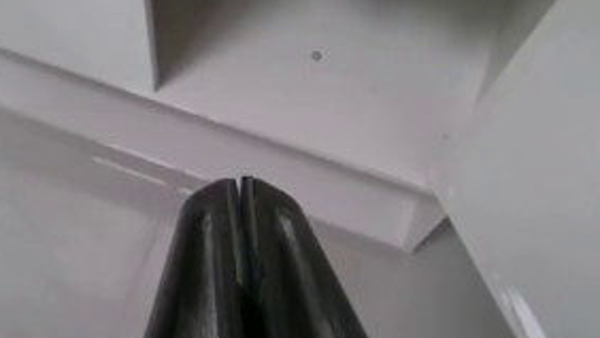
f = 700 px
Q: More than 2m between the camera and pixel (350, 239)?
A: No.
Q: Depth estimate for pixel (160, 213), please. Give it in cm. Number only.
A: 71
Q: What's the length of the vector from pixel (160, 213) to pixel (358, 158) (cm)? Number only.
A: 22
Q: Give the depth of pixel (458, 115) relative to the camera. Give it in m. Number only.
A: 0.64
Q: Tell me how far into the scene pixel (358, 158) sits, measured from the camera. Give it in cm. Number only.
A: 62
